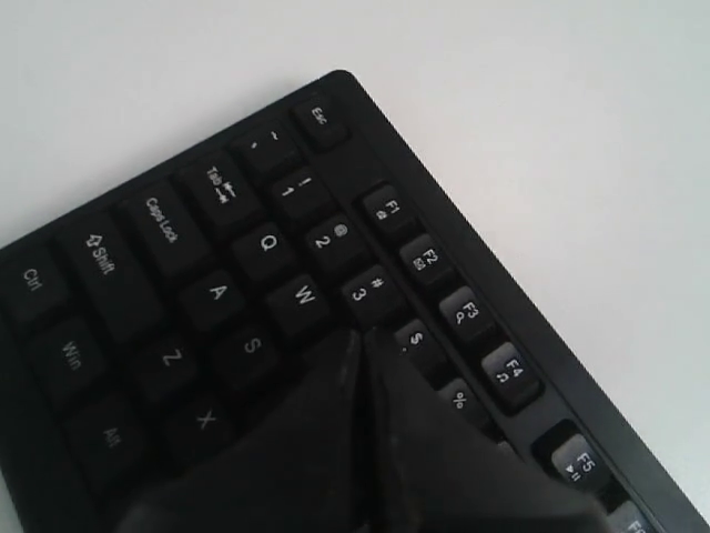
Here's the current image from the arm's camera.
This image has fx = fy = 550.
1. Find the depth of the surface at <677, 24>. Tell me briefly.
Roughly 230 mm from the viewpoint.
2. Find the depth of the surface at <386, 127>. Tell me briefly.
Roughly 177 mm from the viewpoint.
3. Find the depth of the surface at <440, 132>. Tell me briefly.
Roughly 199 mm from the viewpoint.
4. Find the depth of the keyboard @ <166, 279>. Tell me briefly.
Roughly 153 mm from the viewpoint.
